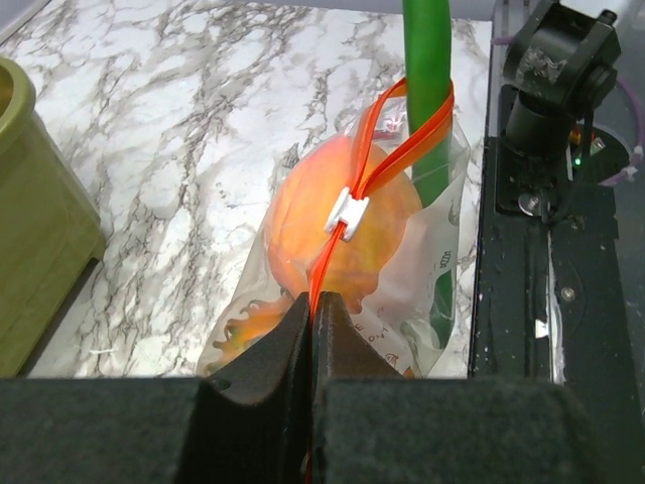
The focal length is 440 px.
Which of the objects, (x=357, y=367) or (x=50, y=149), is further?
(x=50, y=149)

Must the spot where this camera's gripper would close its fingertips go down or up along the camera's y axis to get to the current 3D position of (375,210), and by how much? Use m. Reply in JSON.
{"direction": "up", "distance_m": 0.032}

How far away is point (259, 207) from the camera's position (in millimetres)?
451

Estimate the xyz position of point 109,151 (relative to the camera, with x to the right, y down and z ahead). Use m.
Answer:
(-0.247, -0.105, 0.515)

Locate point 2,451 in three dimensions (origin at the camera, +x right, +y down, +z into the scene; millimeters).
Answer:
(-22, 15, 31)

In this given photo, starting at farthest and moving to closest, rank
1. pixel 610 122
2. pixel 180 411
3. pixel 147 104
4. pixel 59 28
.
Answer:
pixel 59 28
pixel 147 104
pixel 610 122
pixel 180 411

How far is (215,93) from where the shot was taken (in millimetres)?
565

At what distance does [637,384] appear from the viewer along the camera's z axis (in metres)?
0.323

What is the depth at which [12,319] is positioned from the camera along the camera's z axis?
33.1cm

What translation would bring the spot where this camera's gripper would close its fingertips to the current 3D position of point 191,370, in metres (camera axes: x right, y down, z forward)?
(-0.104, 0.084, 0.209)

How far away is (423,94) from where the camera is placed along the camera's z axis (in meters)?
0.156

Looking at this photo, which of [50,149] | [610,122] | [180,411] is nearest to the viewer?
[180,411]

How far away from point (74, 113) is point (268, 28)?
0.291m

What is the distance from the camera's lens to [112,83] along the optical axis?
593 millimetres

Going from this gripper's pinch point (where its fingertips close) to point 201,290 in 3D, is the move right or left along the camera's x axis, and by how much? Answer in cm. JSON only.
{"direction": "left", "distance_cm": 10.8}

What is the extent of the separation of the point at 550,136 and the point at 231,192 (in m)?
0.330

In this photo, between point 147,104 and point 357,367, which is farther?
point 147,104

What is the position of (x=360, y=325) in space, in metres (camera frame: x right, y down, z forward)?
(0.014, 0.030, 0.156)

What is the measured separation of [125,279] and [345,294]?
0.324 metres

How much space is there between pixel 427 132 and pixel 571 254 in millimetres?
307

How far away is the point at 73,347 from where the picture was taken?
1.240ft

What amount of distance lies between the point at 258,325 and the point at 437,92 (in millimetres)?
107

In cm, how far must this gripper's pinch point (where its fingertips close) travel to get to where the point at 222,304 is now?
25.9

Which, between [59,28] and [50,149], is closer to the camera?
[50,149]

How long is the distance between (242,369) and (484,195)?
16.14 inches

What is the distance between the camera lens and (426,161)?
0.163m

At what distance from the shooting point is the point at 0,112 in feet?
1.251
